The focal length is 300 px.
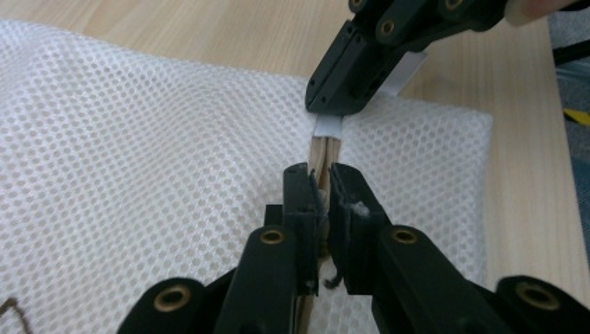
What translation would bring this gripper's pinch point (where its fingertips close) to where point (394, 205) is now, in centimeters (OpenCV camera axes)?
(3.2, 0.8, 1.2)

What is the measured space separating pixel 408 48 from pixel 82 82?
0.153 meters

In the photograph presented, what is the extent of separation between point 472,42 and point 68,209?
22.8 centimetres

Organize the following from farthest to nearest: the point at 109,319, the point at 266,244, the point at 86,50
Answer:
1. the point at 86,50
2. the point at 109,319
3. the point at 266,244

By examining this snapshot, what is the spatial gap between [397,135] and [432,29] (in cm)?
5.0

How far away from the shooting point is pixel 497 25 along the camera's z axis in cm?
18.8

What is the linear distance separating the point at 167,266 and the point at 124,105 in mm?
90

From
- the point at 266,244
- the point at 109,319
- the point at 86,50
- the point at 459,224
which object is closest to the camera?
the point at 266,244

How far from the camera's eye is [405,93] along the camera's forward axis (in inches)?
6.31

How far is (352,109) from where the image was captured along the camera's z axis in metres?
0.137

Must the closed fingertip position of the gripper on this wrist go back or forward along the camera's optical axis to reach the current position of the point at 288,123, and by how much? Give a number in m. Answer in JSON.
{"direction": "forward", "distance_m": 0.030}

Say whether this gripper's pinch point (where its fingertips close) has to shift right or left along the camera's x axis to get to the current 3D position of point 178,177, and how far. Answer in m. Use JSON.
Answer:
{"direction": "left", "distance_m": 0.061}

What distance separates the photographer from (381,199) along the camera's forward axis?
0.405 ft

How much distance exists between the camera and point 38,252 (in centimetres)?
11.7

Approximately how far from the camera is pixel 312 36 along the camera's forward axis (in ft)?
0.579

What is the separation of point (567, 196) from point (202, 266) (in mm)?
163

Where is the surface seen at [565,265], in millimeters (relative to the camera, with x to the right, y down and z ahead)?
(113, 41, 125)

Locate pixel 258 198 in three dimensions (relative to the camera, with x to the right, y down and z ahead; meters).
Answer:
(-0.014, 0.012, 0.116)

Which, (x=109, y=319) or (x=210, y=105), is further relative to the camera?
(x=210, y=105)

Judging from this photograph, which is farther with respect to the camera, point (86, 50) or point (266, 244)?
point (86, 50)

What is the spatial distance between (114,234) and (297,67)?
0.118m

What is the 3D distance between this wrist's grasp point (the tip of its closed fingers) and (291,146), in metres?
0.027

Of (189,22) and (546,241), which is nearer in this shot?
(546,241)

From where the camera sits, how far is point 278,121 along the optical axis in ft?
0.472

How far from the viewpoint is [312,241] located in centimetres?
7.3

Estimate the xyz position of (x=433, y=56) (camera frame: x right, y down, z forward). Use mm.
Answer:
(80, -64, 173)

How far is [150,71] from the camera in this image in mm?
155
